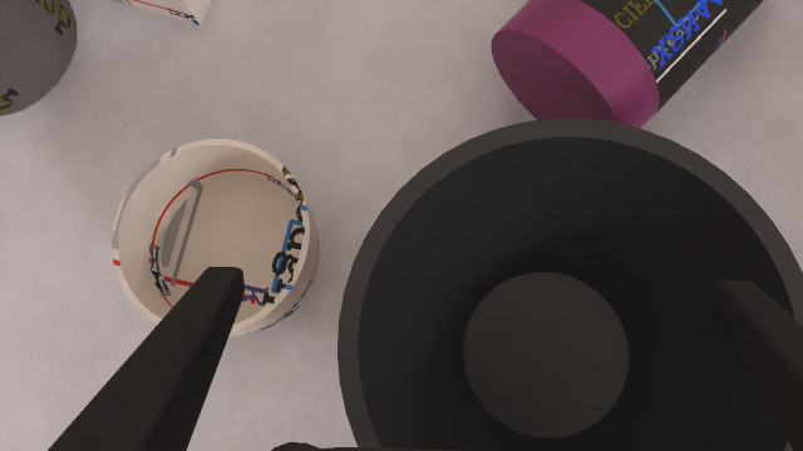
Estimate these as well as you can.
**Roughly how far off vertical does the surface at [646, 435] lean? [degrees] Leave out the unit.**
31

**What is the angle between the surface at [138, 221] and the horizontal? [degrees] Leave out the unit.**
86

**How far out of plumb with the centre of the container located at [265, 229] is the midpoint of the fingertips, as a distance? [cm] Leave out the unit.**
7

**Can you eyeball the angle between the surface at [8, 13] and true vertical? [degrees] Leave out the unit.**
0

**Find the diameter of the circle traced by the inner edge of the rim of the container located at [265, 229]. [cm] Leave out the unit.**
5

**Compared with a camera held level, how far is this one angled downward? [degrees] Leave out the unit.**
77

